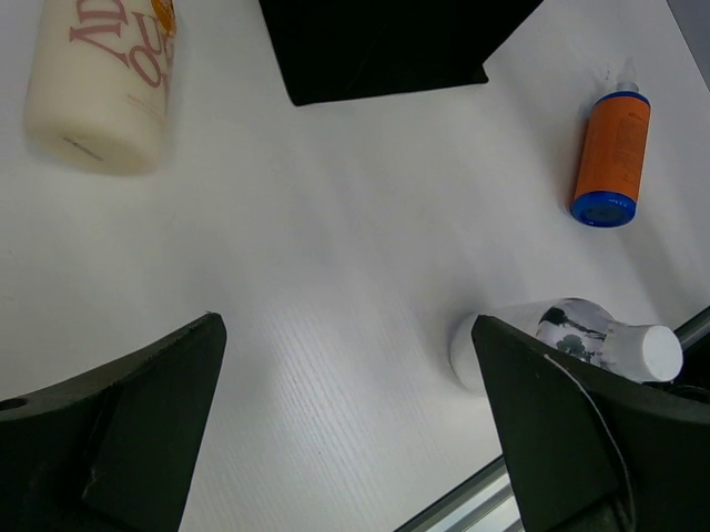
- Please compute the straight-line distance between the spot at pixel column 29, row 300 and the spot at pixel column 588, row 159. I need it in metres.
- Around 0.496 m.
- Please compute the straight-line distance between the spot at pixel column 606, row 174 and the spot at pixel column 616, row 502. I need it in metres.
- Around 0.419 m.
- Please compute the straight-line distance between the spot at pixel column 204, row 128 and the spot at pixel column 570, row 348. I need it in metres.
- Around 0.306 m.
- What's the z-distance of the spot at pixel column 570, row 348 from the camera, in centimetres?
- Around 26.0 cm.
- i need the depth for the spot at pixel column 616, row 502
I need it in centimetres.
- Around 7.0 cm.
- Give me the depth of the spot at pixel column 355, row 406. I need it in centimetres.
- Around 33.7 cm.
